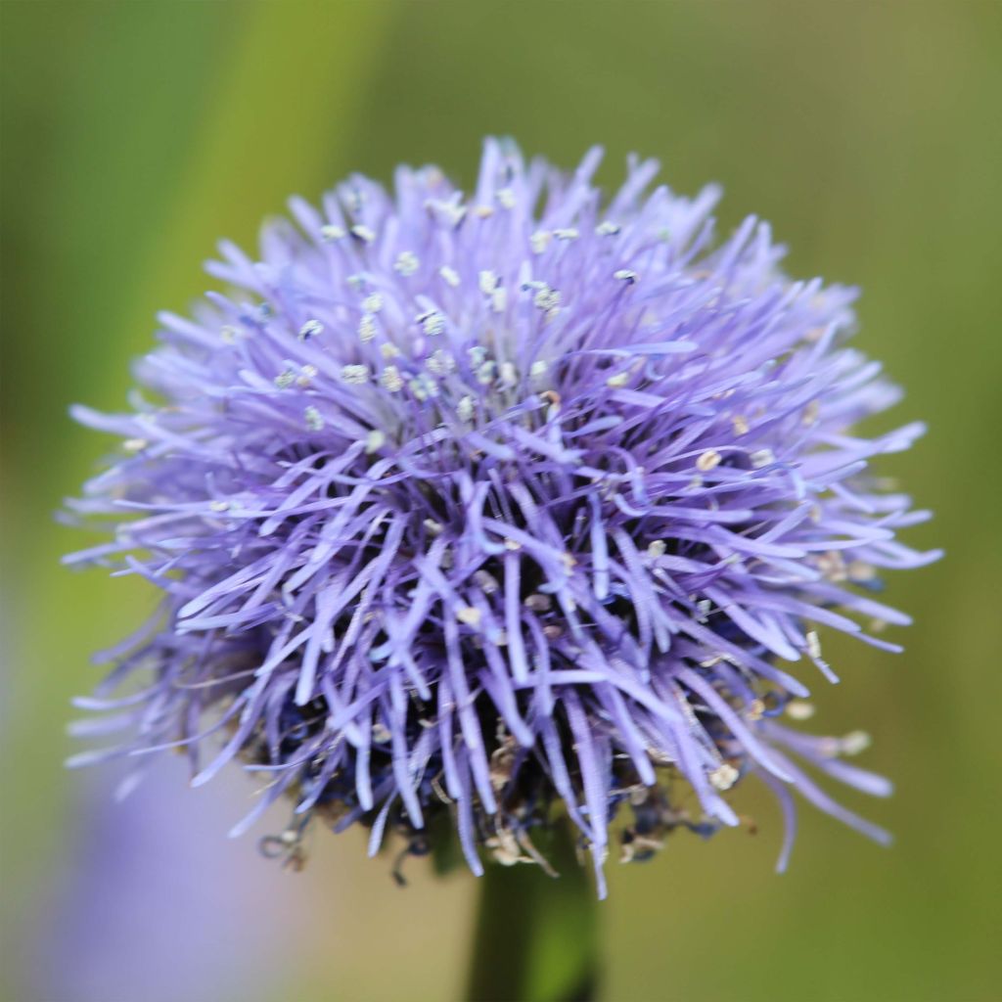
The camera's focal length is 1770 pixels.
Estimate the camera's range to the surface at (x=469, y=403).
A) 4.1 cm
B) 6.8 cm
A
Taking depth into account, what's the distance between the purple floret at (x=501, y=514) and the surface at (x=469, y=403) (centimetres)?
0.3 cm.
Determine whether the surface at (x=717, y=634) is located at a distance greater than 1.7 cm from the camera.
A) Yes
B) No
A
How far does the surface at (x=478, y=385) sit from the surface at (x=671, y=577) (centimetres)?
0.6 cm.
Checking: how far is the purple floret at (x=501, y=514) from my camera right now?
A) 4.1 cm
B) 2.8 cm
A
